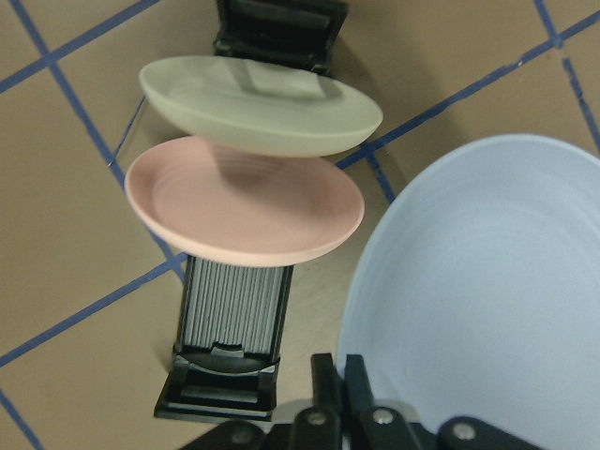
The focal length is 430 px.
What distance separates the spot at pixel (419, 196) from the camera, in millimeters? ~177 mm
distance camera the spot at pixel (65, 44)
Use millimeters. ~433 mm
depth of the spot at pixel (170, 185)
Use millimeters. ~376 mm
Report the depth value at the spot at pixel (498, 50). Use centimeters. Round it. ~48 cm
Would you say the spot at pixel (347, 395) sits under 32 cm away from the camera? Yes
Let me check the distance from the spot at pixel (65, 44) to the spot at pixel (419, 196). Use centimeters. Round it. ~42 cm
